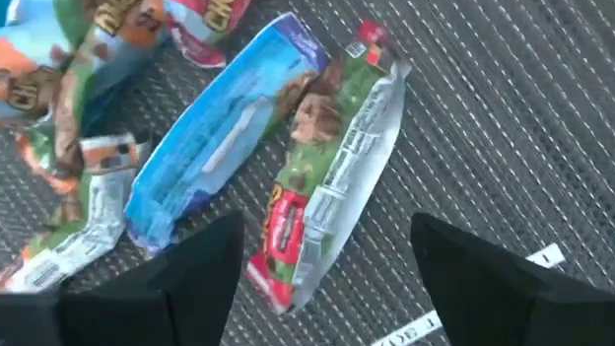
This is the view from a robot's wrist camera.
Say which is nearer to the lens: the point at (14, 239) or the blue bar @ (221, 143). the blue bar @ (221, 143)
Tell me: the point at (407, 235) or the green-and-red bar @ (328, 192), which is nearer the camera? the green-and-red bar @ (328, 192)
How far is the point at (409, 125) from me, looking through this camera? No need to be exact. 15cm
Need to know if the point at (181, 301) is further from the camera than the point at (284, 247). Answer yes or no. no
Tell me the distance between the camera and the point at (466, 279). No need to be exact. 8cm
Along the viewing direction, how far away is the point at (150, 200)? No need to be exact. 15cm
